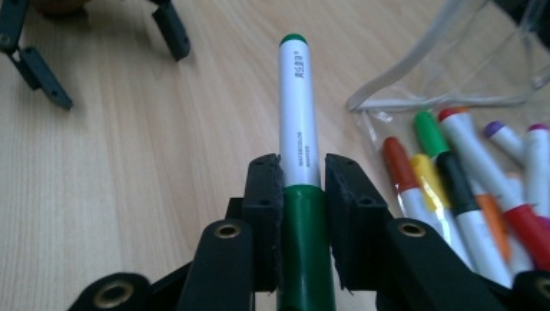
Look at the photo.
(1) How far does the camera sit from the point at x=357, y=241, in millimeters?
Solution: about 77 mm
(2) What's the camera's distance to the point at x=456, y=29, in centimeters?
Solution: about 38.4 cm
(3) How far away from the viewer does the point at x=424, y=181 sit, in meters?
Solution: about 0.220 m
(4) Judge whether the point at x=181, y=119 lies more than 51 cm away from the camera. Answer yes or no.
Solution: no
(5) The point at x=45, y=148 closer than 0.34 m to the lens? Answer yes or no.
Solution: yes
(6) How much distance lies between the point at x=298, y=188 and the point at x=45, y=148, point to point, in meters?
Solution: about 0.182 m
